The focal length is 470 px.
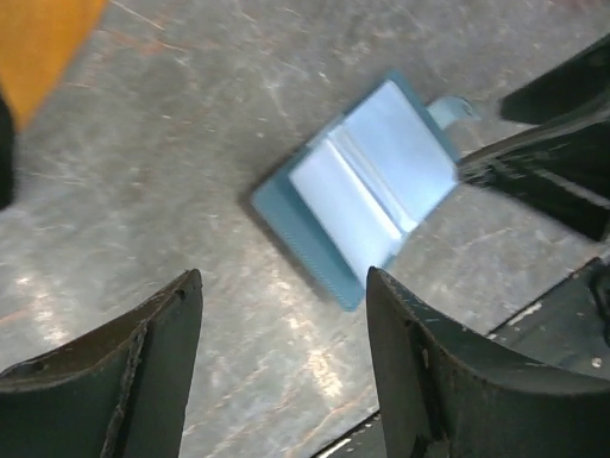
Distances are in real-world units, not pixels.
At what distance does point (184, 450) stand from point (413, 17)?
354mm

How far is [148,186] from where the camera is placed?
0.29 metres

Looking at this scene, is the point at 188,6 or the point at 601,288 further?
the point at 601,288

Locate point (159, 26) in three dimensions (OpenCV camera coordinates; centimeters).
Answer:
(-9.3, -13.0, 29.3)

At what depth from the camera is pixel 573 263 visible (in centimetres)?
42.4

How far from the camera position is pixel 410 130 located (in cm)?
34.8

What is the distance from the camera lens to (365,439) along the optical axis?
34.4 centimetres

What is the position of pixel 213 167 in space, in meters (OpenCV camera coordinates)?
(-0.061, -0.041, 0.305)

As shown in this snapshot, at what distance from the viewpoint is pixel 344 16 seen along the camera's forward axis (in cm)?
34.1

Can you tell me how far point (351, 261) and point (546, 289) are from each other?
206 millimetres

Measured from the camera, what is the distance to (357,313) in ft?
1.13

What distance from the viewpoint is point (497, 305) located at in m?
0.39

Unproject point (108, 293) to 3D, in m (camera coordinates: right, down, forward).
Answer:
(-0.120, 0.039, 0.281)

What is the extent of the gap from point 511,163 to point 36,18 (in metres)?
0.24

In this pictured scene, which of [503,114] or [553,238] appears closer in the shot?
[503,114]

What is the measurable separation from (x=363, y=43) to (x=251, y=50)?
8.8cm

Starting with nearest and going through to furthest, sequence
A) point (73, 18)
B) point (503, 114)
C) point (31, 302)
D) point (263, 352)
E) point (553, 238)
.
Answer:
point (73, 18)
point (31, 302)
point (503, 114)
point (263, 352)
point (553, 238)

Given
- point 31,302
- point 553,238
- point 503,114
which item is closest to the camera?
point 31,302

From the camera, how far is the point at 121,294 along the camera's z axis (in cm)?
28.4

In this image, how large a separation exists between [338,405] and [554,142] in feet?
0.74

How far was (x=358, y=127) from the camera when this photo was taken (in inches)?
13.04

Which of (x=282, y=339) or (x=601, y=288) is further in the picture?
(x=601, y=288)

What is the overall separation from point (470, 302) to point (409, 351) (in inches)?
12.20
